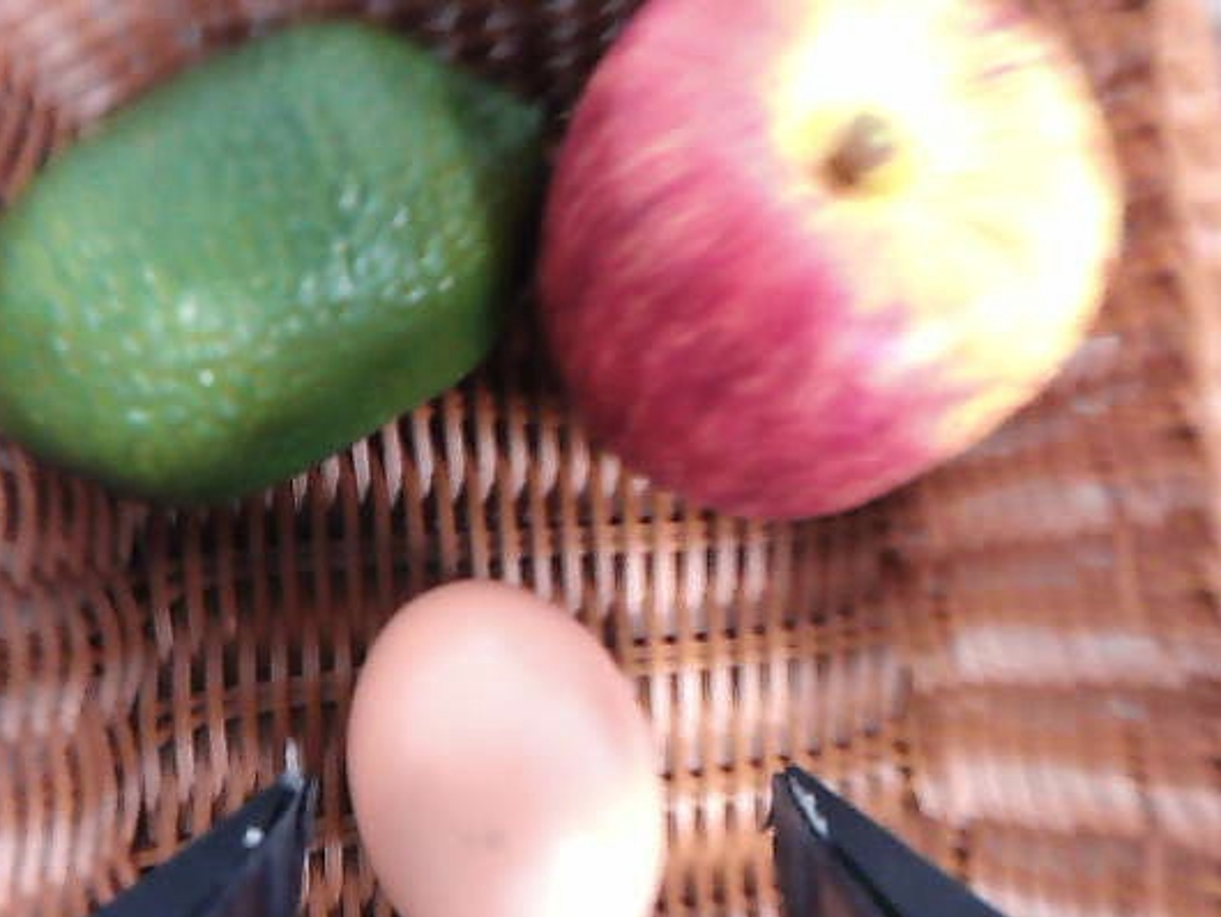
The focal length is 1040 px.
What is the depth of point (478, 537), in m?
0.178
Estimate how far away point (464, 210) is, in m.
0.136
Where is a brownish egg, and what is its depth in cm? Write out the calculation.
Location: (505, 784)
Endpoints: (354, 799), (660, 780)
Span in the image = √((660 - 354)² + (799 - 780)²) = 307 px
True span ≈ 4.4 cm
Distance from the camera = focal length × true span / span in the image = 1040 × 4.4 / 307 = 14.9 cm
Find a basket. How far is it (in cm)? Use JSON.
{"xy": [49, 673], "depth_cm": 15.5}
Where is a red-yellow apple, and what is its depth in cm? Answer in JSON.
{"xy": [832, 220], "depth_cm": 11.5}
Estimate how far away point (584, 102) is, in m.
0.128
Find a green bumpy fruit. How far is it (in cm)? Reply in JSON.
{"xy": [270, 259], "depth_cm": 12.5}
